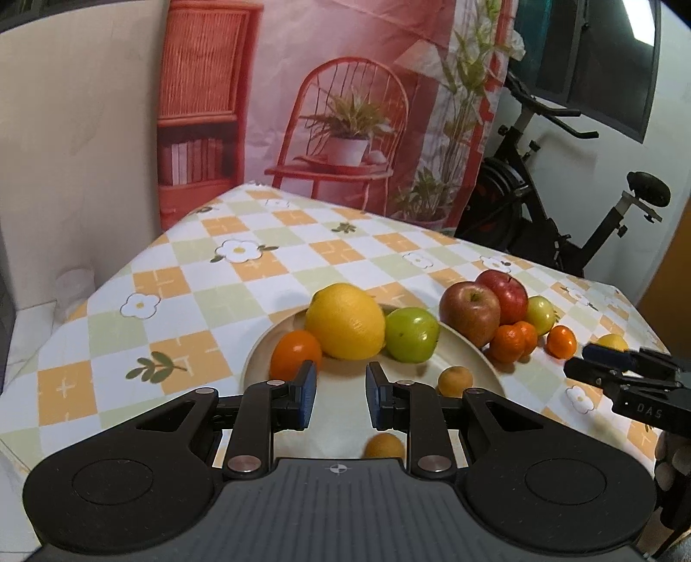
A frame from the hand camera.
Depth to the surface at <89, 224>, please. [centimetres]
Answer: 85 cm
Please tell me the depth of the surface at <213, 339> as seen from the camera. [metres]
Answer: 0.27 m
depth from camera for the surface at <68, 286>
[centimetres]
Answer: 88 cm
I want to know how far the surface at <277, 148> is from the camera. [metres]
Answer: 0.81 m
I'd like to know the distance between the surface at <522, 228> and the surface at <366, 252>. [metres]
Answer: 1.26 m
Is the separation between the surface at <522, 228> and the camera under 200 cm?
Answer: yes
